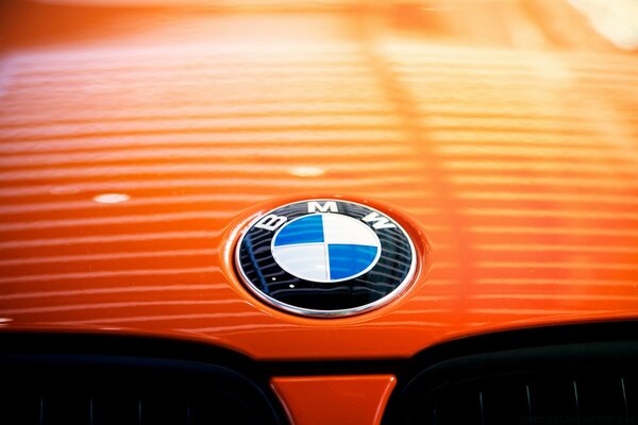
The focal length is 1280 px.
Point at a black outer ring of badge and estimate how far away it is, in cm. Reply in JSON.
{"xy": [324, 292], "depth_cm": 56.8}
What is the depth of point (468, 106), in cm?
67.7
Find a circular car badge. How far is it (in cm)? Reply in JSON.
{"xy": [324, 257], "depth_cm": 57.7}
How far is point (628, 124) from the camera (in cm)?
67.2
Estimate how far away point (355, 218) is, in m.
0.595
